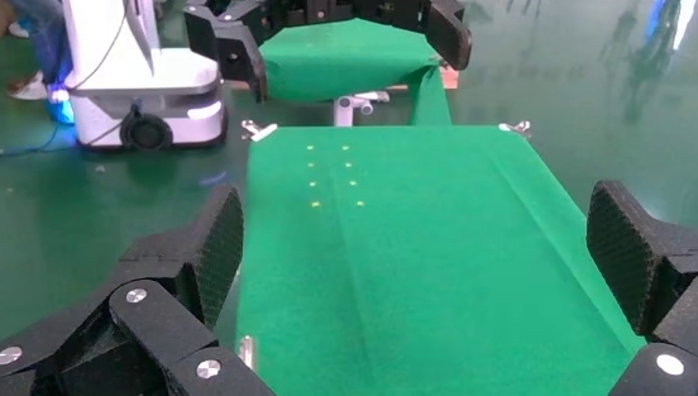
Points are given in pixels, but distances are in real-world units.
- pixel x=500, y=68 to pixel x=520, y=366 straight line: 2445 mm
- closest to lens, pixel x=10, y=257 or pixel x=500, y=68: pixel x=10, y=257
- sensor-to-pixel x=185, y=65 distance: 2112 mm
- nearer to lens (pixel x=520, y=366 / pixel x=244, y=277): pixel x=520, y=366
